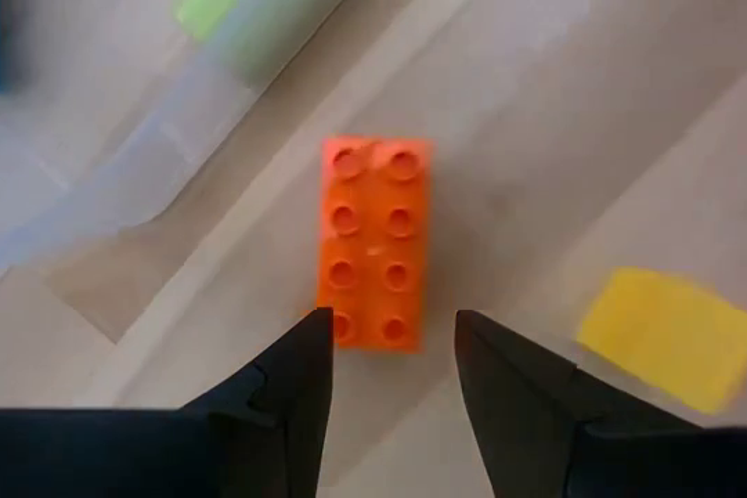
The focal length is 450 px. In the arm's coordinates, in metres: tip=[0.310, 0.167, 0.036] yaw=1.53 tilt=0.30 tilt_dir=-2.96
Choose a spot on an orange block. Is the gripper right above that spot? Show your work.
Orange block: at (372, 244)
Going straight down, the gripper lands at: (382, 313)
Offset right in the picture: about -0.003 m
Offset up in the picture: about 0.021 m
Picture right, in the arm's axes = (cos(yaw), sin(yaw)) = (cos(1.53), sin(1.53)) = (0.041, 0.999)
Picture up, in the arm's axes = (-sin(yaw), cos(yaw)) = (-0.999, 0.041)
Move = offset right * picture right + offset up * picture up = -0.003 * (0.041, 0.999) + 0.021 * (-0.999, 0.041) = (-0.021, -0.002) m
Target = tip + move = (0.310, 0.167) + (-0.021, -0.002) = (0.289, 0.165) m
Length of the move = sqrt((-0.021)^2 + (-0.002)^2) = 0.021 m
Lined up (within 0.02 m)? 0.021 >= 0.02, so no
